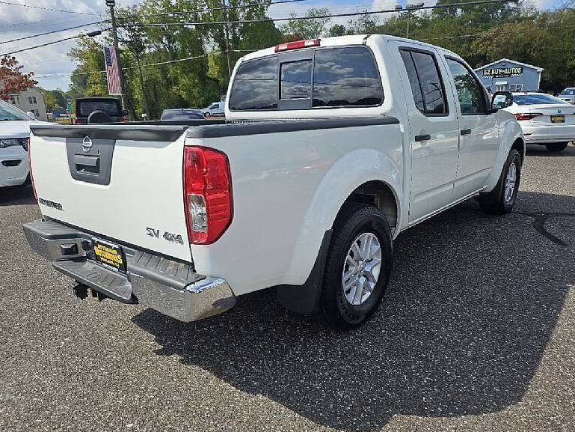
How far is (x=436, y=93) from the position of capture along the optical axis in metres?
3.86

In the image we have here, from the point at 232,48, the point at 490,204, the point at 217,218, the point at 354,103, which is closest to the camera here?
the point at 217,218

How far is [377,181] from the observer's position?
3.10 m

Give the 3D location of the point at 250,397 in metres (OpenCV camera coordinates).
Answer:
(-0.21, 1.02, 2.39)

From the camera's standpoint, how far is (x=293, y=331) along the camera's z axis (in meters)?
3.04

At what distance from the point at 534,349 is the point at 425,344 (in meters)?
0.68

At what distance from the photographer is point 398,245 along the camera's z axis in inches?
185

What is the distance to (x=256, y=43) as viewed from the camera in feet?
148

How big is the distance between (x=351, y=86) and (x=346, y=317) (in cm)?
186

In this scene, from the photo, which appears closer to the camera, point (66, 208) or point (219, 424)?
point (219, 424)

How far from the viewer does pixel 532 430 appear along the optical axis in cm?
208

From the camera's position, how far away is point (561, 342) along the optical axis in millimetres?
2806

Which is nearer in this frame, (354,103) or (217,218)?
(217,218)

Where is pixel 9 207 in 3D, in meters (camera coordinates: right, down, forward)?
(-4.75, -0.14, 7.29)

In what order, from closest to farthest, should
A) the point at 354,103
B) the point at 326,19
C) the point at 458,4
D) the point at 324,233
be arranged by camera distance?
1. the point at 324,233
2. the point at 354,103
3. the point at 458,4
4. the point at 326,19

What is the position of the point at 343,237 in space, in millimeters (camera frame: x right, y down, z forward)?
(357, 138, 2709)

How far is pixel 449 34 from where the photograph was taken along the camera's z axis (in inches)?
2430

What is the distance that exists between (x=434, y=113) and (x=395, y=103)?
2.19 feet

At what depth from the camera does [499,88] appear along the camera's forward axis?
1683 inches

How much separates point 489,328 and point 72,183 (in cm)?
298

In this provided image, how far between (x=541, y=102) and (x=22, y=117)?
40.3ft

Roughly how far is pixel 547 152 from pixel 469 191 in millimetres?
8838

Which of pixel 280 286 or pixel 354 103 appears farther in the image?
pixel 354 103
